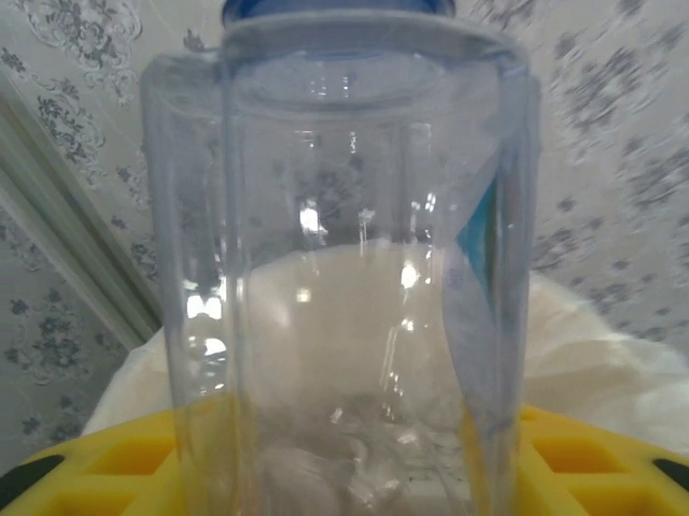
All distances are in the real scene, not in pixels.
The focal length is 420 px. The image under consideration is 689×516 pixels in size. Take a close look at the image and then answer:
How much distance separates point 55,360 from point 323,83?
309 mm

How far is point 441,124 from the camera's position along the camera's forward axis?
0.568 ft

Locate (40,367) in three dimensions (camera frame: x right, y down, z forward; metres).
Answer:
(-0.231, 0.081, 0.311)

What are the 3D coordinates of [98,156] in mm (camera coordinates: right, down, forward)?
(-178, -73, 297)

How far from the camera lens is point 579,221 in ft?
1.021

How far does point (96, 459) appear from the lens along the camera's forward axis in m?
0.064

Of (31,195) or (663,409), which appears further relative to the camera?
(31,195)

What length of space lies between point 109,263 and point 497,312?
0.324 metres

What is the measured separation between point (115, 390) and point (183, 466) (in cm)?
17.2

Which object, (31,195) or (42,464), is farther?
(31,195)

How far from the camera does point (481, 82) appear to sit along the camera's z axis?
0.560ft

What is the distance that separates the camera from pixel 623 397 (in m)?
0.183

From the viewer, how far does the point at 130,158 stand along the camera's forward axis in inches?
11.67

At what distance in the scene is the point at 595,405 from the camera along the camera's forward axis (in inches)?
7.67

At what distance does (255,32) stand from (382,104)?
5.4 cm

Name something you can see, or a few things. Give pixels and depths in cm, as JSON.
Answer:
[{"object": "white bag", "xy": [603, 355], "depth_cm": 19.3}]

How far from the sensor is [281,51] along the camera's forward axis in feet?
0.516

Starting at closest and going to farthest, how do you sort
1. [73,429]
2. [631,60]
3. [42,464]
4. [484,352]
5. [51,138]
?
[42,464] < [484,352] < [631,60] < [51,138] < [73,429]
